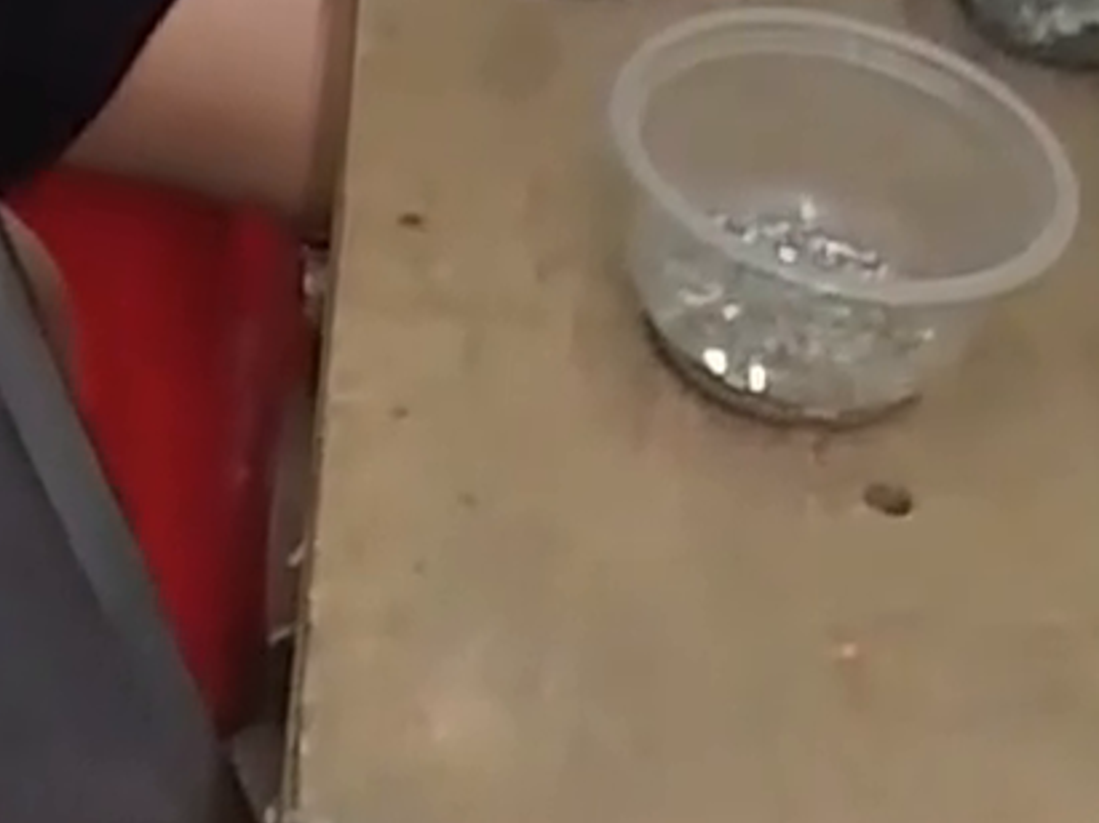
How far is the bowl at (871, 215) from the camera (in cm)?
54.9
